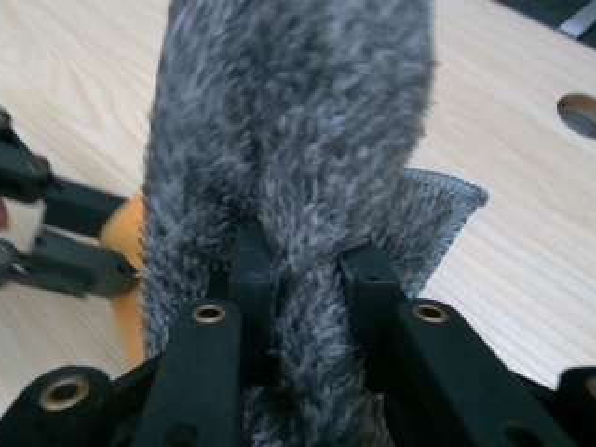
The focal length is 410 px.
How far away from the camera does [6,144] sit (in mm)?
157

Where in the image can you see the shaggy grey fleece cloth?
(297, 121)

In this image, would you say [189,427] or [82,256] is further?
[82,256]

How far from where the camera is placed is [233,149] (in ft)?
0.294

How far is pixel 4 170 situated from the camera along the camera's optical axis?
0.486 feet

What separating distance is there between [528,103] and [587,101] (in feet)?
0.167

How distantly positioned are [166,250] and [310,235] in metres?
0.035

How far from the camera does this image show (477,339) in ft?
0.220

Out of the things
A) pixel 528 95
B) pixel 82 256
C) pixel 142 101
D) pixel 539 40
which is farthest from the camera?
pixel 539 40

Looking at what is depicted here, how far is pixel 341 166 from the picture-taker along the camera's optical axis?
0.279 feet

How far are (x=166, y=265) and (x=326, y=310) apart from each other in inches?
1.58

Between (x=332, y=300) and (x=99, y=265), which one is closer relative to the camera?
(x=332, y=300)

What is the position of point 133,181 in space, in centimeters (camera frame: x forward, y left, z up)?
(25.8, 10.9, 2.8)

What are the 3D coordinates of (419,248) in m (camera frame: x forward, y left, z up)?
(0.129, -0.037, -0.008)

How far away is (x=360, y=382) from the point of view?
82 millimetres

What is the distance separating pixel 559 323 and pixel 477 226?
0.071 m

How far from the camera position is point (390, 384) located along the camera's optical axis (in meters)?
0.077

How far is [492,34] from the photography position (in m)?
0.383
